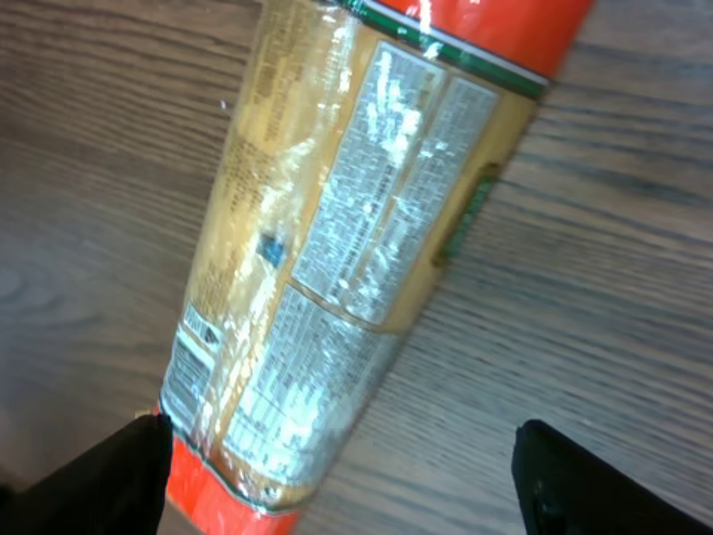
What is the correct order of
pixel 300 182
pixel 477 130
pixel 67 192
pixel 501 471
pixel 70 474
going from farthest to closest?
pixel 67 192 → pixel 501 471 → pixel 300 182 → pixel 477 130 → pixel 70 474

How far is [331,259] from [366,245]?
0.01 meters

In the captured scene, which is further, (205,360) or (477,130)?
(205,360)

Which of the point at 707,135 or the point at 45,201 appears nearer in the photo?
the point at 707,135

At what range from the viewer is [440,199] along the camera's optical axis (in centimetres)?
13.2

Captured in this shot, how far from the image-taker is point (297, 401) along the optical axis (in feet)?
0.56

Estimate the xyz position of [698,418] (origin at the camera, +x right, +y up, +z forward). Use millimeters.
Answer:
(101, -44, 143)

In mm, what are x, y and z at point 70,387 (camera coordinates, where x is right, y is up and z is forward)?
(-176, -74, 291)

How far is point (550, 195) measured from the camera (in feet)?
0.47

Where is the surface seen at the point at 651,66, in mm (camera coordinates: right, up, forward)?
(76, 52, 125)

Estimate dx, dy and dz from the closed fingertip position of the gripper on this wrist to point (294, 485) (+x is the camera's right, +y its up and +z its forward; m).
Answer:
(-0.022, -0.052, 0.096)

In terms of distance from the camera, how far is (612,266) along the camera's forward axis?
5.59 inches

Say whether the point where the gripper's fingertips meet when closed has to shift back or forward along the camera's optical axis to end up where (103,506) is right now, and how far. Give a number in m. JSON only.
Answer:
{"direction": "back", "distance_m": 0.025}

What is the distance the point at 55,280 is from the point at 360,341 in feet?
0.67

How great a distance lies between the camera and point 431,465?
0.19 metres

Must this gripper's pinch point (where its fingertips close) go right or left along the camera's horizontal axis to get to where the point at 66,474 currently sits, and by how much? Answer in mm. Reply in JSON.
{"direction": "left", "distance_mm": 39}

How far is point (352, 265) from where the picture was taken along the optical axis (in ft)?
0.48

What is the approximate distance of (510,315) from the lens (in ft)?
0.52

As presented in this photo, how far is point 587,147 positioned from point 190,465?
0.634 feet

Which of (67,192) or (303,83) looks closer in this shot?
(303,83)

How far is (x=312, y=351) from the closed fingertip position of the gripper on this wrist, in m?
0.07

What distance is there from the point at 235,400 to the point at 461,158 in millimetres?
121

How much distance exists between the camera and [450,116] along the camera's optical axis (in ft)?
0.40

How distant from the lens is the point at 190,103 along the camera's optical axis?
7.53 inches

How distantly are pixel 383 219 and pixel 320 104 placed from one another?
0.119ft

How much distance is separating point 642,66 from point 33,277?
30.8 cm

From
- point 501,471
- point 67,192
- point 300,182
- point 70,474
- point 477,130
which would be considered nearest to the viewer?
point 70,474
